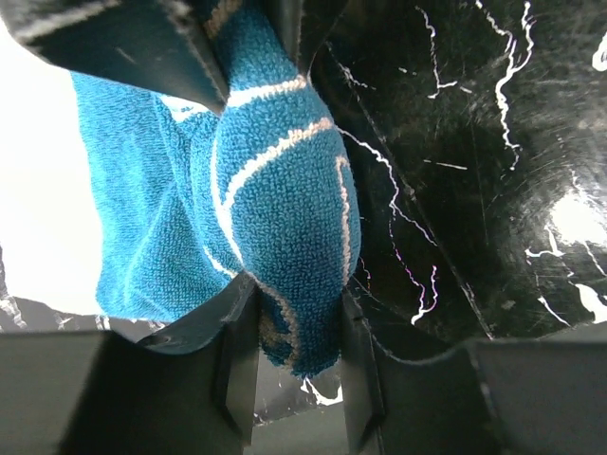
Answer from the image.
**Question:** Estimate depth: the spot at pixel (260, 141). (in cm)
**Answer:** 9.8 cm

**Question:** The spot at pixel (25, 185) and the spot at pixel (450, 61): which of them is farther from the lens?
**Answer:** the spot at pixel (25, 185)

**Question:** Any idea how far the spot at pixel (471, 286) is from the spot at pixel (260, 141) in cm?
**Answer:** 9.0 cm

**Question:** which one is more distant the spot at pixel (308, 165) or the spot at pixel (523, 300)
**Answer:** the spot at pixel (523, 300)

**Question:** Under 20 cm from the camera, the spot at pixel (471, 286)?
**Answer:** yes

**Question:** distance from the spot at pixel (450, 61) to the spot at pixel (523, 300) in cm?
**Answer:** 8.5 cm

**Question:** distance from camera to the spot at pixel (409, 131) in cm?
**Answer:** 13.3 cm

